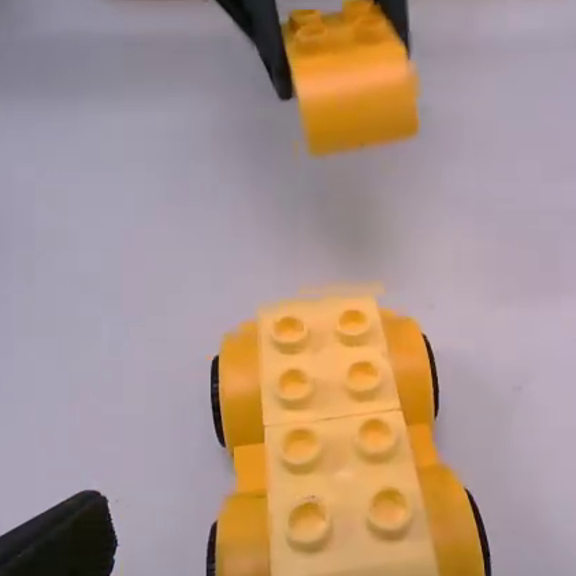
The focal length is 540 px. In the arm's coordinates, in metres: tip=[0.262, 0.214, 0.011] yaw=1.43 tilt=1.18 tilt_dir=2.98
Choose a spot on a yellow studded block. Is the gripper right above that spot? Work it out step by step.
Yellow studded block: pixel (353, 73)
Where the gripper would land: (367, 544)
Offset right in the picture: about -0.005 m
Offset up in the picture: about 0.110 m
Picture right, in the arm's axes = (cos(yaw), sin(yaw)) = (cos(1.43), sin(1.43)) = (0.140, 0.990)
Picture up, in the arm's axes = (-sin(yaw), cos(yaw)) = (-0.990, 0.140)
Move = offset right * picture right + offset up * picture up = -0.005 * (0.140, 0.990) + 0.110 * (-0.990, 0.140) = (-0.110, 0.010) m
New position = tip + move = (0.262, 0.214) + (-0.110, 0.010) = (0.152, 0.224) m
Distance to move = sqrt((-0.110)^2 + 0.010^2) = 0.110 m
Lined up (within 0.02 m)? 0.110 >= 0.02, so no
